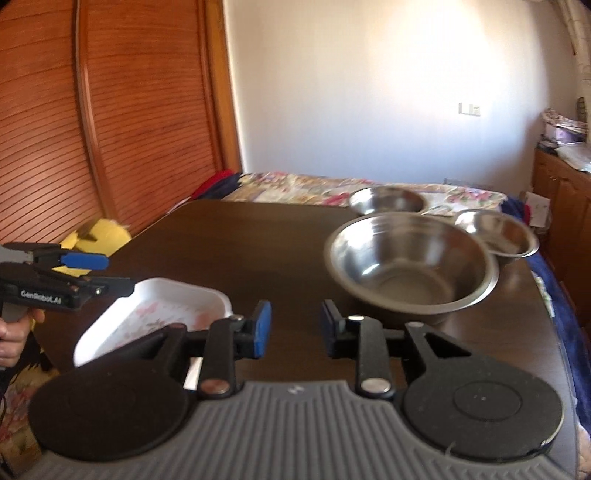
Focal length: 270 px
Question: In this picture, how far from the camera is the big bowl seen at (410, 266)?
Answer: 316mm

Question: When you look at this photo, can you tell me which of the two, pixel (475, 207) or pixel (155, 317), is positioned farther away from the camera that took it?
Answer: pixel (475, 207)

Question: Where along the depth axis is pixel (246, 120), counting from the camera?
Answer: 2253mm

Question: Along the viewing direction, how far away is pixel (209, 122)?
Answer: 1260mm

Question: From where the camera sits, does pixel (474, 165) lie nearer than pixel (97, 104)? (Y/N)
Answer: N

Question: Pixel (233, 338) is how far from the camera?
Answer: 90mm

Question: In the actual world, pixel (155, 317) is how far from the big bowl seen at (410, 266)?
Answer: 303mm

